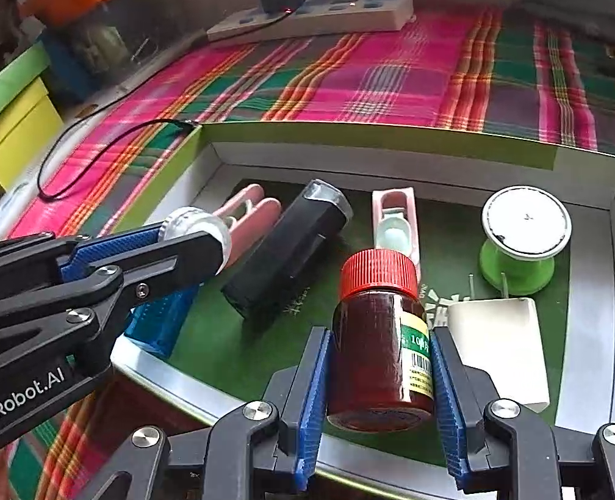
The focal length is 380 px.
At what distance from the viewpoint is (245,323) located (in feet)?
0.547

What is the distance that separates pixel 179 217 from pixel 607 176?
7.35 inches

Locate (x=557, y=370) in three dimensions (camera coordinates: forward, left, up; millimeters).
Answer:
(112, -91, -47)

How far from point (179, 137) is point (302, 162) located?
145mm

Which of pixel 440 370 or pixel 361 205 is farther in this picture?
pixel 361 205

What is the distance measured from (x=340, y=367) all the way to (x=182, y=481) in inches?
2.16

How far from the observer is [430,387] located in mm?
95

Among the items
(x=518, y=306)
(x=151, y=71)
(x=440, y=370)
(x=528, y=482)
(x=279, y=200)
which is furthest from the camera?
(x=151, y=71)

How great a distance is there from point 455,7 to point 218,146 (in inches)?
13.28

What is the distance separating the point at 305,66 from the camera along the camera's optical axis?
1.033 feet

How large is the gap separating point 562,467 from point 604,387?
0.074m

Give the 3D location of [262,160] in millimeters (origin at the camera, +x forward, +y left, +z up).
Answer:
(226, 29, 54)

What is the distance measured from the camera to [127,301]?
10.9 cm

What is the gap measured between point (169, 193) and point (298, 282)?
4.04 inches

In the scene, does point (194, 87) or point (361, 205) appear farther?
point (194, 87)

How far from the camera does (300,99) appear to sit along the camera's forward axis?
27.8cm

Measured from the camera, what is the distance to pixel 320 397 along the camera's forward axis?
95 millimetres

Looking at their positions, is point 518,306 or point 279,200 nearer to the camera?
point 518,306

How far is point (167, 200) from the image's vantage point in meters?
0.214

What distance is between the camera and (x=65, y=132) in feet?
1.386

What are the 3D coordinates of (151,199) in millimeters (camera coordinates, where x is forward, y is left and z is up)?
(203, 91, 28)

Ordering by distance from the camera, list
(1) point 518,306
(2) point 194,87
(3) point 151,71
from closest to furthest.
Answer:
(1) point 518,306 → (2) point 194,87 → (3) point 151,71

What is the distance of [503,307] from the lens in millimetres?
115
